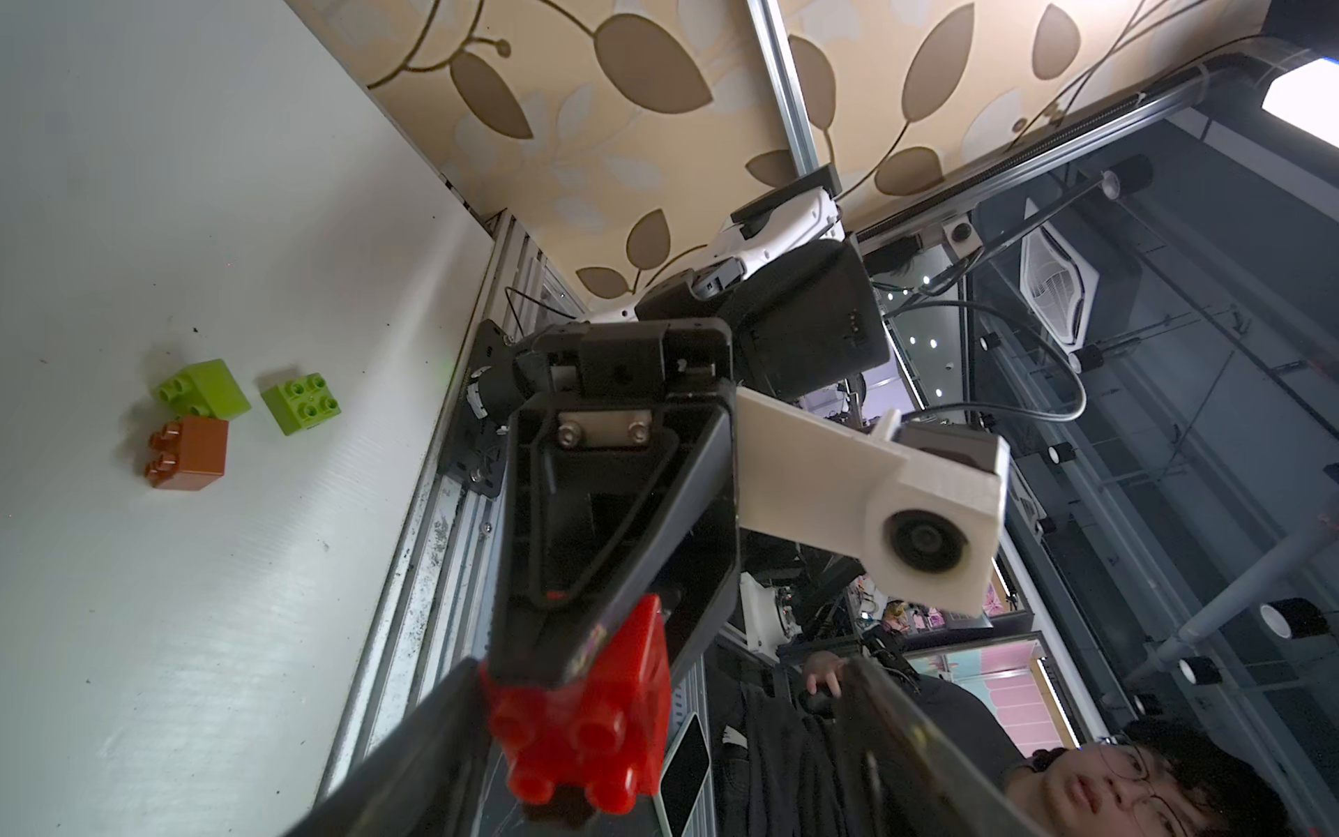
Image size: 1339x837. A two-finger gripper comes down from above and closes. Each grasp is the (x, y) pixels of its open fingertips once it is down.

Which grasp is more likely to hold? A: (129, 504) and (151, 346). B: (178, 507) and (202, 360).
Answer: B

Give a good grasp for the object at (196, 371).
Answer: [[124, 416], [248, 442]]

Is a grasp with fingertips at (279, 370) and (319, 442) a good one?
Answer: Yes

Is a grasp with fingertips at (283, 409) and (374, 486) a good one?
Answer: No

